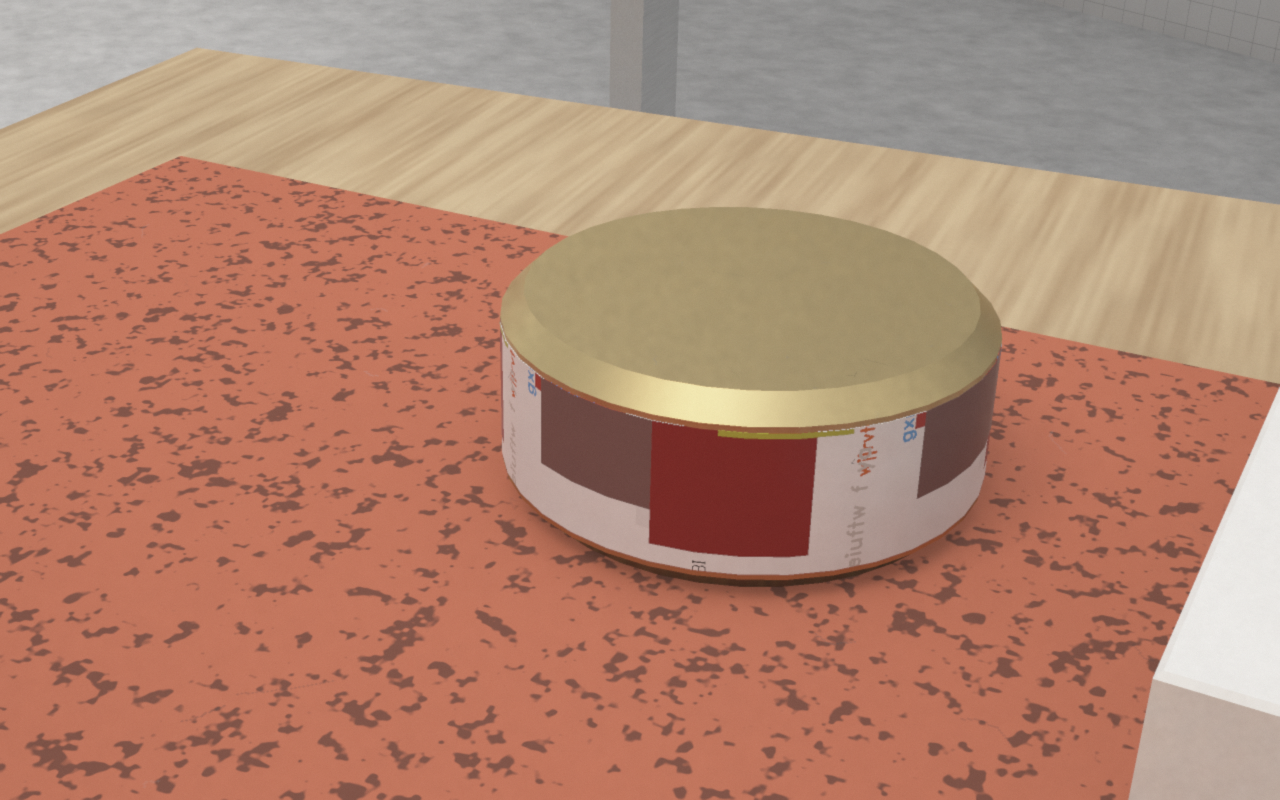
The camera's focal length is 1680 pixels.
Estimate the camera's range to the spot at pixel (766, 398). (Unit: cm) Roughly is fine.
25
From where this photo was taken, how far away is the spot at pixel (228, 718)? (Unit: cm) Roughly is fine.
23
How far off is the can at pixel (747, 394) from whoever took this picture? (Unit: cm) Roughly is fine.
25
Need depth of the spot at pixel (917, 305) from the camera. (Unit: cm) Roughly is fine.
28
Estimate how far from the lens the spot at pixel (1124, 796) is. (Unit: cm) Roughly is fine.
22
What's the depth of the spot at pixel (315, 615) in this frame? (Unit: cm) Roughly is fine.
26
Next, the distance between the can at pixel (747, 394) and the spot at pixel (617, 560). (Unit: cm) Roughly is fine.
4
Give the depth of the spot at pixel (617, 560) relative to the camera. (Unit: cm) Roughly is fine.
27
